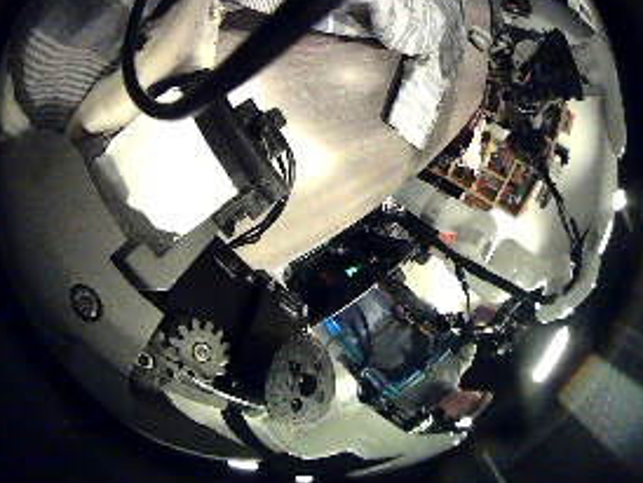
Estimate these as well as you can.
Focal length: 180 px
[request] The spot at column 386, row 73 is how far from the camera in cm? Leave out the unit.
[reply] 13.0
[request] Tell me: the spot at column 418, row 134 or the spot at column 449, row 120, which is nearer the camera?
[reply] spot at column 418, row 134
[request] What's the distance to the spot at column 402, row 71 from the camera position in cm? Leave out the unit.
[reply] 13.8
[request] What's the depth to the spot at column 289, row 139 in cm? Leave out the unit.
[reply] 13.4
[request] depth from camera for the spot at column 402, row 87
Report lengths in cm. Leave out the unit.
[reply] 14.6
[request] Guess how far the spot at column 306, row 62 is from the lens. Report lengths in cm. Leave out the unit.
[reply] 8.7
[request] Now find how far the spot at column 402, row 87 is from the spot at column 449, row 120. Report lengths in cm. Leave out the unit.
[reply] 28.8
